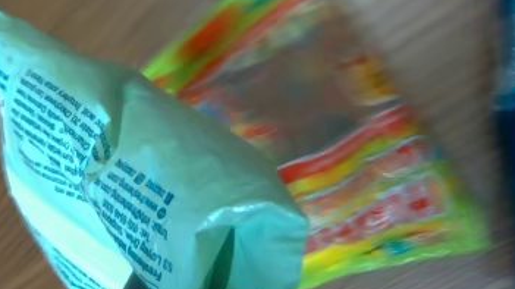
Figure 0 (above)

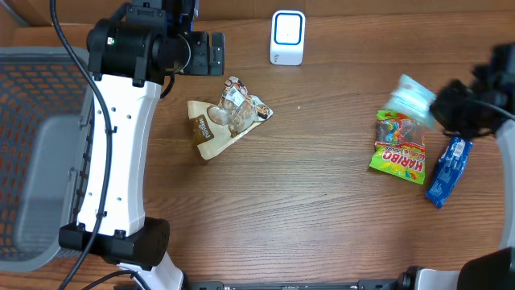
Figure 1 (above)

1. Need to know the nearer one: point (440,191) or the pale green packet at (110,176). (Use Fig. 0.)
the pale green packet at (110,176)
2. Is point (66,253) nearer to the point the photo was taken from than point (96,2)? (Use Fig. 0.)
yes
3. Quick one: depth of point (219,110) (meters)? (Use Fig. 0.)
0.288 metres
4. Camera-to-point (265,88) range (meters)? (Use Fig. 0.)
0.279 metres
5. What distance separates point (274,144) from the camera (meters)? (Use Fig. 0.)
0.277 metres
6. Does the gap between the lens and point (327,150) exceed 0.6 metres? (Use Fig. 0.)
no
